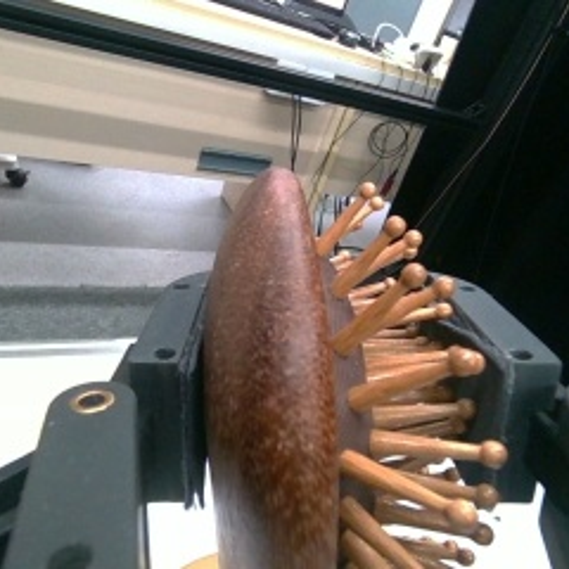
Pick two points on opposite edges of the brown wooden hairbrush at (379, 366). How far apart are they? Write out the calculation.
True span ~ 4.5 cm
Edge pixels: (207, 370), (482, 364)
Span in pixels = sqrt((482 - 207)**2 + (370 - 364)**2) = 275 px
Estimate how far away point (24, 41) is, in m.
1.069
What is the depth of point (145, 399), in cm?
8.3
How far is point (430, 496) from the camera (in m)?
0.078
